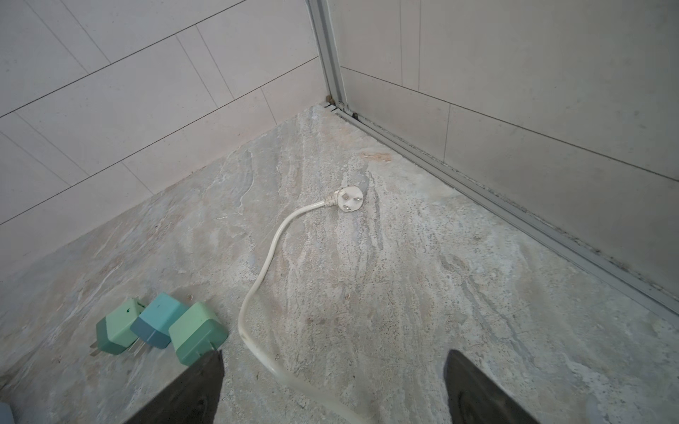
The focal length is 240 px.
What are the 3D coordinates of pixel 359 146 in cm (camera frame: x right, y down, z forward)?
(5.3, -12.5, 39.3)

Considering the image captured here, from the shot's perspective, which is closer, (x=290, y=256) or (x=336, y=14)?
(x=290, y=256)

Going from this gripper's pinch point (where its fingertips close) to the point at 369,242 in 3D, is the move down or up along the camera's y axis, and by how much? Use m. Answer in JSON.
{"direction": "up", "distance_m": 0.034}

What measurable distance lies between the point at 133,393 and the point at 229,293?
125 mm

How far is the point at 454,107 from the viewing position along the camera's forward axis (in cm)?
31.6

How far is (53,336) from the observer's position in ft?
1.07

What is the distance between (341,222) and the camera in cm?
30.6

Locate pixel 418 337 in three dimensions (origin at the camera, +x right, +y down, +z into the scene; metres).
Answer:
(0.078, 0.087, 0.203)

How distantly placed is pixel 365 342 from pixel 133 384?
0.25 metres

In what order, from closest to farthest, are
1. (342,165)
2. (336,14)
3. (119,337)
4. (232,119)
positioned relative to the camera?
(119,337)
(342,165)
(336,14)
(232,119)

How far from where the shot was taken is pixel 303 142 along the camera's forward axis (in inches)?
17.91

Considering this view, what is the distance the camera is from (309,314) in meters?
0.24

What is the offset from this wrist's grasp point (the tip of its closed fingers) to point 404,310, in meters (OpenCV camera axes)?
(0.072, 0.020, 0.125)

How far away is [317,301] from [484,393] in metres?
0.19

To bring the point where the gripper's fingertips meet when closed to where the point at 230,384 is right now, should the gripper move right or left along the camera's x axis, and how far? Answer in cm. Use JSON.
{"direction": "left", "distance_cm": 8.9}

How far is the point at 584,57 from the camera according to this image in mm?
190

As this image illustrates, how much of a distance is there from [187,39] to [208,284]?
1.320 ft

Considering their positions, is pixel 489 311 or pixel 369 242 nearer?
pixel 489 311

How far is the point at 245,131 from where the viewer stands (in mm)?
542

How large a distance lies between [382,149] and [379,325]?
253 mm

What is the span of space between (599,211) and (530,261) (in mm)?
90

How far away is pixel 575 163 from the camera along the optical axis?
0.745 feet

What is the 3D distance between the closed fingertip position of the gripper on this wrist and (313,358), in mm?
136

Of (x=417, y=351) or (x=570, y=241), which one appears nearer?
(x=417, y=351)

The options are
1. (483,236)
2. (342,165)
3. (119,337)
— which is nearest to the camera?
(483,236)

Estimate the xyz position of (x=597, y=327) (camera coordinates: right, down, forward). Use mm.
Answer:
(200, 68, 175)

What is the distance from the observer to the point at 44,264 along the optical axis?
0.45 metres
